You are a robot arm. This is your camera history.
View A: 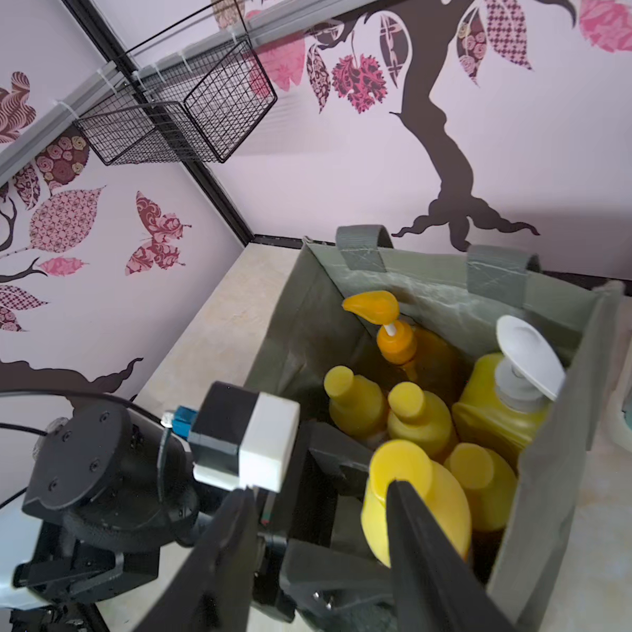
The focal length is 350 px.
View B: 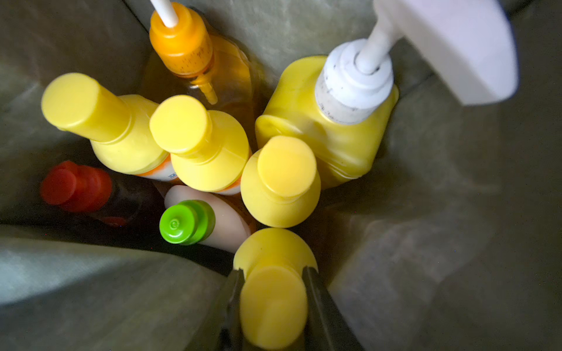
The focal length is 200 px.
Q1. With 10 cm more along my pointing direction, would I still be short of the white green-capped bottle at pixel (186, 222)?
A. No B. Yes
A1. A

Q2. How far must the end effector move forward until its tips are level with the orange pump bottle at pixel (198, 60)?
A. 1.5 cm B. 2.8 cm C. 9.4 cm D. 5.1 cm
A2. C

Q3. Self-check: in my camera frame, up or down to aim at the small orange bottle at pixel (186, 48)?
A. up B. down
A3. A

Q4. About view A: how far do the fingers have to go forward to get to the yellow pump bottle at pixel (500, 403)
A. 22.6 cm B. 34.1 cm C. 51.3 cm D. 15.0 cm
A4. D

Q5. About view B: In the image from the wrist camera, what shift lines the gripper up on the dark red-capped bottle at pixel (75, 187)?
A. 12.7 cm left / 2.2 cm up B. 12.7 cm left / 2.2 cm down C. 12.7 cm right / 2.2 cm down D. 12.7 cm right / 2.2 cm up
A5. A

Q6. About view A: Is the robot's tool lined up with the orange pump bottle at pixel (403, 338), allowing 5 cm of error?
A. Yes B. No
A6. B

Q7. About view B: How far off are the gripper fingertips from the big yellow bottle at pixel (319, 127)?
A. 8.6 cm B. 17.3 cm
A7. A

